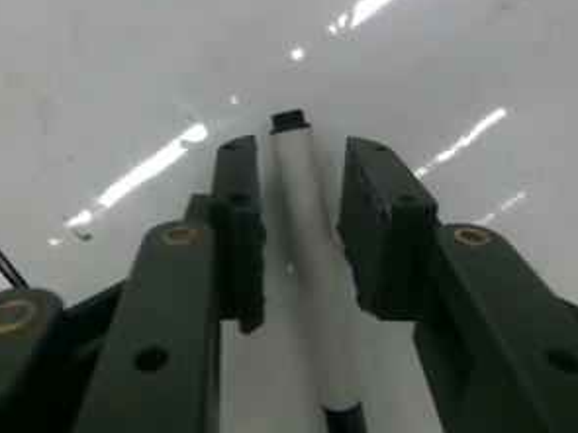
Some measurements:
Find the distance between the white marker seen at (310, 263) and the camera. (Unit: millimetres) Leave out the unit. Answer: 102
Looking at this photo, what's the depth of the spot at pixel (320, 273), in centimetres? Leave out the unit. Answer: 10.2
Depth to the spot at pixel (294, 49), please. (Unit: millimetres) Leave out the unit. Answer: 106
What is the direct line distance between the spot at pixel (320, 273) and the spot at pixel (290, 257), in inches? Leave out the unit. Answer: 0.3
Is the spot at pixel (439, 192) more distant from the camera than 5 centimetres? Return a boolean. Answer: true
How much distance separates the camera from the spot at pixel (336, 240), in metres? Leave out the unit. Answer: 0.109
